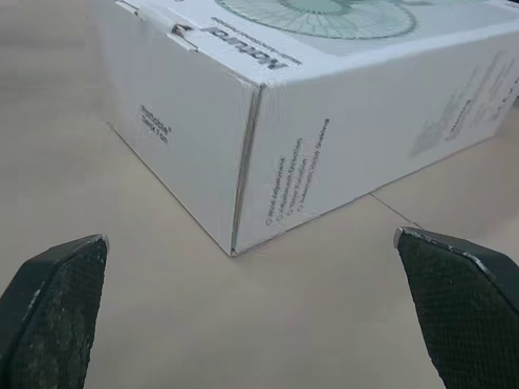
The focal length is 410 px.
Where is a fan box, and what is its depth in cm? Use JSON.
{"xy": [323, 90], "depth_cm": 16.3}
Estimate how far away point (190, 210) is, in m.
0.212
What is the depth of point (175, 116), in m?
0.196
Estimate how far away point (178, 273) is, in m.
0.185
